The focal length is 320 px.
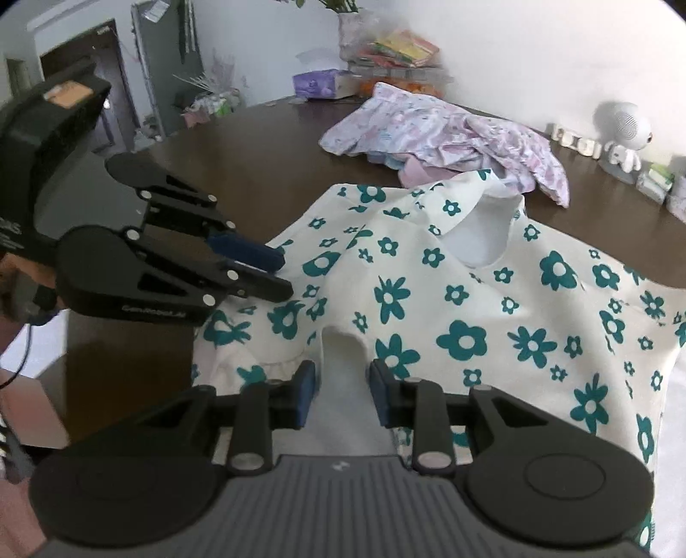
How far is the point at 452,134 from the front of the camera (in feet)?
1.01

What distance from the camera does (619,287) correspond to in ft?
0.63

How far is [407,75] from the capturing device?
0.58 meters

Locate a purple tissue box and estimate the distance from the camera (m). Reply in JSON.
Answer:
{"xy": [317, 84], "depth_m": 0.664}

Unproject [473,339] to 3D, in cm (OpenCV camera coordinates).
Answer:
(7.8, 2.8, 18.1)

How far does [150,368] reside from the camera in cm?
19.3

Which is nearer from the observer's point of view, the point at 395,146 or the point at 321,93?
the point at 395,146

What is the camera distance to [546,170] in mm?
282

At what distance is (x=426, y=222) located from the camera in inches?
9.31

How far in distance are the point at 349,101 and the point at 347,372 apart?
0.69 meters

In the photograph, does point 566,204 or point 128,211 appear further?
point 566,204

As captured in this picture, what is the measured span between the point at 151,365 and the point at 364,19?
0.81 meters

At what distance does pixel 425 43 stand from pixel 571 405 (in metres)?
0.77

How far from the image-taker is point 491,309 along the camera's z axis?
0.19m

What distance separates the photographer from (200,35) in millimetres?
1961

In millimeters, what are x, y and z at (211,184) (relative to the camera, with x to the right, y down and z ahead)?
(-182, -149, 392)

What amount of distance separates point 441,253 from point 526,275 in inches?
2.51

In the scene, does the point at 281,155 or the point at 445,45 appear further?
the point at 445,45
